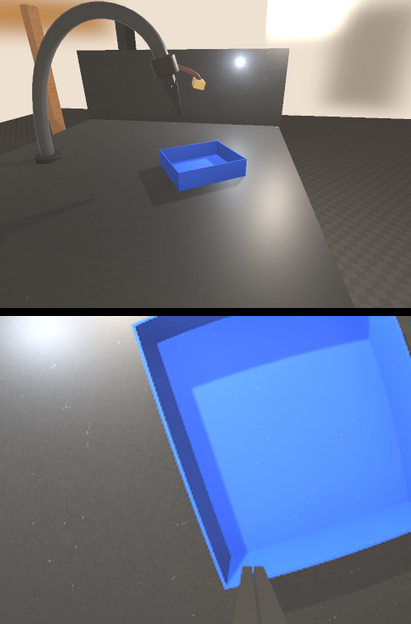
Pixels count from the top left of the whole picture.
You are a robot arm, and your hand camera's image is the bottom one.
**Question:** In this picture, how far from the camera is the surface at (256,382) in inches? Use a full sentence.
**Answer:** The picture puts the surface at (256,382) at a depth of 9.8 inches.

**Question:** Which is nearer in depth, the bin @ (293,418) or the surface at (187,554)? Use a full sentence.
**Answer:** From the camera's viewpoint, the closer of the bin @ (293,418) and the surface at (187,554) is the bin @ (293,418).

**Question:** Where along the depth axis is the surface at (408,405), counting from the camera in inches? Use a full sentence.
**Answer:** The depth of the surface at (408,405) is 7.7 inches.

